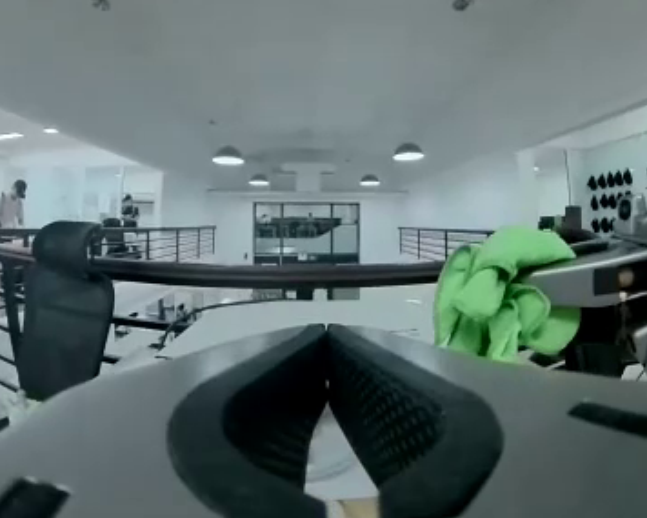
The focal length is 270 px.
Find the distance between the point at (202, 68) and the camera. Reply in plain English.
The photo places the point at (202, 68) at a depth of 3.05 m.

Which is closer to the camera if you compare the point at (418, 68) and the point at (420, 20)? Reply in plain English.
Of the point at (418, 68) and the point at (420, 20), nearest the camera position is the point at (420, 20).

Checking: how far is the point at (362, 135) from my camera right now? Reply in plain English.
The distance between the lens and the point at (362, 135) is 5.14 m.

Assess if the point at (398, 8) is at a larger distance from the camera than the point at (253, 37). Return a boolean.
False

